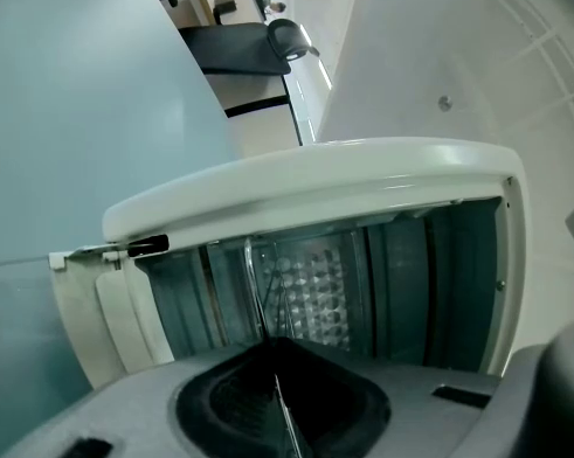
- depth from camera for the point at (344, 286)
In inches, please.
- ~11.9 in
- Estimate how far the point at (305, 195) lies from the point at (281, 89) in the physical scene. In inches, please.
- ~33.9 in
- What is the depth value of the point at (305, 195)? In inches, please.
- ~2.5 in
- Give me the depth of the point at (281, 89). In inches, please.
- ~26.7 in
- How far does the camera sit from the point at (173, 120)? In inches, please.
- ~7.2 in
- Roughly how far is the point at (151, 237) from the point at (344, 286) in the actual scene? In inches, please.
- ~12.0 in
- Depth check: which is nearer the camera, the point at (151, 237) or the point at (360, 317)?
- the point at (151, 237)
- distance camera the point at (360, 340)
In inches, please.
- ~11.4 in
